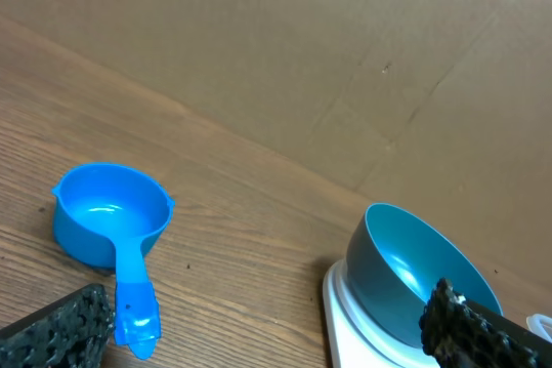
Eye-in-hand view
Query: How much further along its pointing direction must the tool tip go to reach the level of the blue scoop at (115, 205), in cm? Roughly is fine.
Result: 19
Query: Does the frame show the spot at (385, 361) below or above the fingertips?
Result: below
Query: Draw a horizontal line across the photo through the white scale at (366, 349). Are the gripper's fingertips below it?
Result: no
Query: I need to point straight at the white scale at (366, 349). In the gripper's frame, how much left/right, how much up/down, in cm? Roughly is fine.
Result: 9 right and 20 down
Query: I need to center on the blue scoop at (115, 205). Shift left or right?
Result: left
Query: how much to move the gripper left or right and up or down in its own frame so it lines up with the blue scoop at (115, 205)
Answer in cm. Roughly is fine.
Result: 15 left and 8 down
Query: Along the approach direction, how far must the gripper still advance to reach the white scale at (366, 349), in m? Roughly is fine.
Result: 0.14
